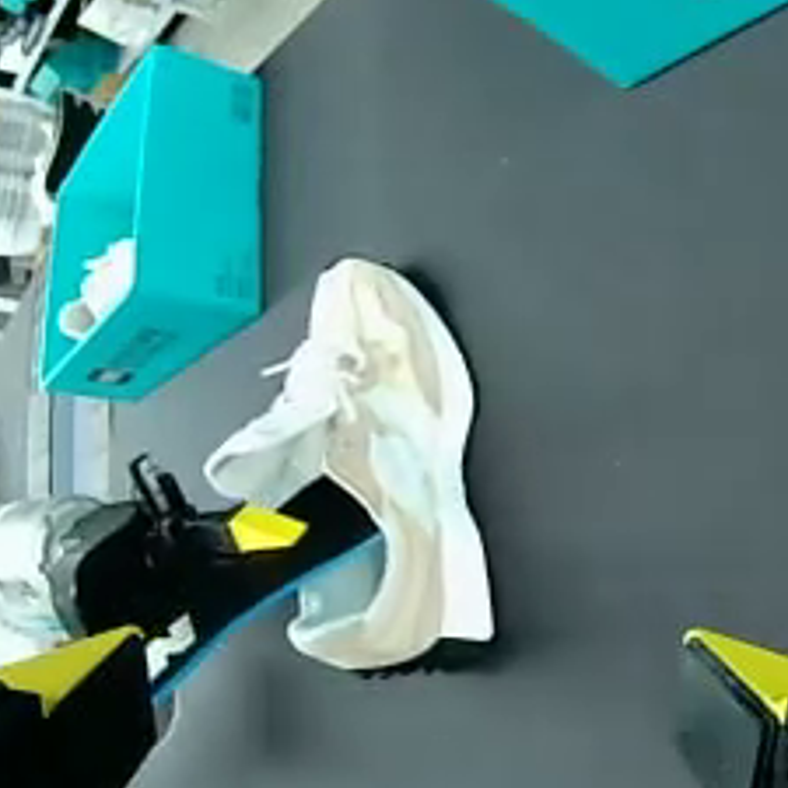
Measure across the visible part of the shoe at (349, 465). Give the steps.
Physical size: about 16.0 cm
Edge pixels: (208, 477), (459, 456)
Size in pixels = sqrt((459 - 208)^2 + (477 - 456)^2) = 252 px
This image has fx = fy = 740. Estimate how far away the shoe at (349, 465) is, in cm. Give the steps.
Distance from the camera = focal length * physical size / size in pixels = 740 * 16.0 / 252 = 47.0 cm
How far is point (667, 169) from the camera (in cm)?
39.1
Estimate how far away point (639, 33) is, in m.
0.36
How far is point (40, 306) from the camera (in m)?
1.60
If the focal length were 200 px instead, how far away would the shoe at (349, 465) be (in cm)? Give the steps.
Distance from the camera = focal length * physical size / size in pixels = 200 * 16.0 / 252 = 12.7 cm
